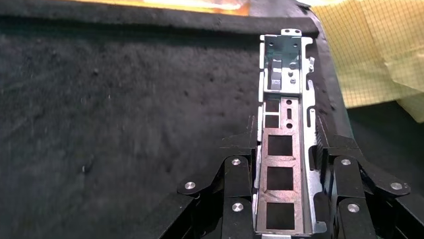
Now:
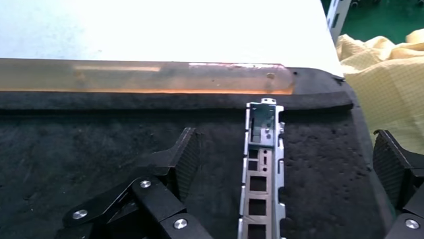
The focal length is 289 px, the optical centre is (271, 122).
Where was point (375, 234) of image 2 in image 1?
hidden
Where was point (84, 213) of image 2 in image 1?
on the gripper
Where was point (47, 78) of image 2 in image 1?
out of view
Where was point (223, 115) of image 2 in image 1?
[157, 35]
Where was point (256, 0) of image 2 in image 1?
out of view
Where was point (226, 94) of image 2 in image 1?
[161, 9]
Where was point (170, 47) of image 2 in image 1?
out of view
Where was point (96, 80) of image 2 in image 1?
out of view
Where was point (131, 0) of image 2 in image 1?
out of view
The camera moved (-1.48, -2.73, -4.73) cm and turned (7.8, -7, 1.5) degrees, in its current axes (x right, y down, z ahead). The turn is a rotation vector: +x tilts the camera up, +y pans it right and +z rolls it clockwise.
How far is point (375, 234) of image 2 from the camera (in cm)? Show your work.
Match in image 1: hidden, so can't triangulate
Depth by eye ≈ 24.0 cm
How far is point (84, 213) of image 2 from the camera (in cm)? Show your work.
Match in image 1: it moves with the camera, so can't triangulate
Depth by eye ≈ 8.9 cm
